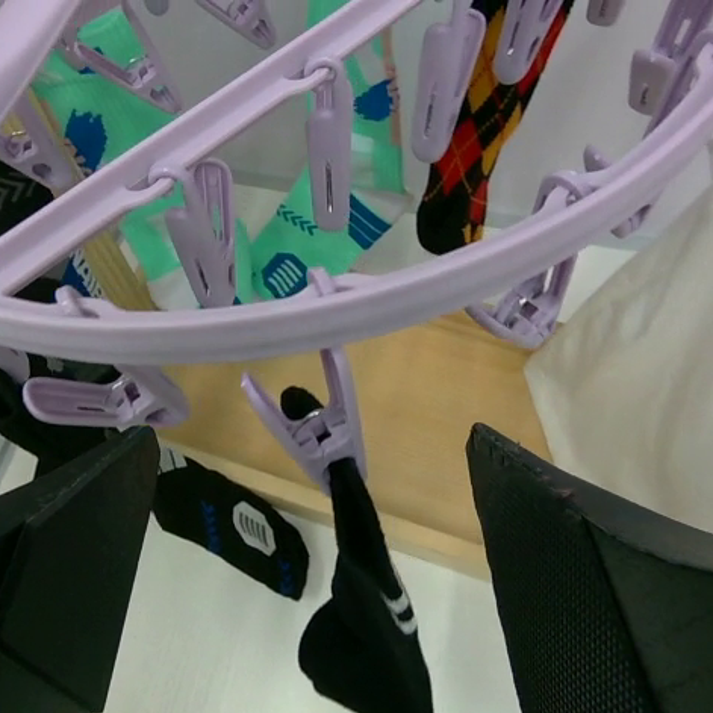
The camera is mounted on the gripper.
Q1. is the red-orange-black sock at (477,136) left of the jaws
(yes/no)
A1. no

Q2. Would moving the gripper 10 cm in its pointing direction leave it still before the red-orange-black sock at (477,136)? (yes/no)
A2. yes

